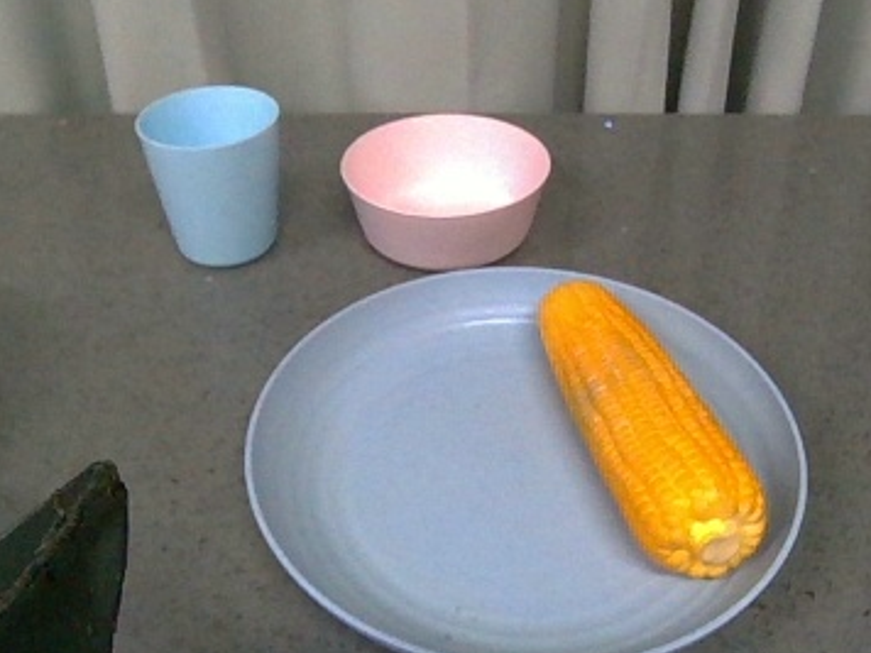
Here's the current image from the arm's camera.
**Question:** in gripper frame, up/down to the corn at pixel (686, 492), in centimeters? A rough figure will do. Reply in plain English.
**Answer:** Go 17cm down.

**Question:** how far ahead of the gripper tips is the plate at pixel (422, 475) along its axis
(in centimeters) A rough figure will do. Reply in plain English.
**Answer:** Approximately 23cm.

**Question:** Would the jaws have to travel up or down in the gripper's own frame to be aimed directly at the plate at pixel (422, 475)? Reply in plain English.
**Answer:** For pointing at the plate at pixel (422, 475), the required vertical shift in the gripper's frame is down.

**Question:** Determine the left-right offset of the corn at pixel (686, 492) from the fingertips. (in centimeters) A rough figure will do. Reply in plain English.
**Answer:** 8cm to the right to line up with the corn at pixel (686, 492).

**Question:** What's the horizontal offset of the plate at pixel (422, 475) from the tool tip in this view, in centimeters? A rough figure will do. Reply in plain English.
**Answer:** I'd say 2cm to the left.

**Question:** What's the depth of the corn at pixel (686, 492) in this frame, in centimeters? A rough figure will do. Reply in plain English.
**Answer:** 35cm, roughly.

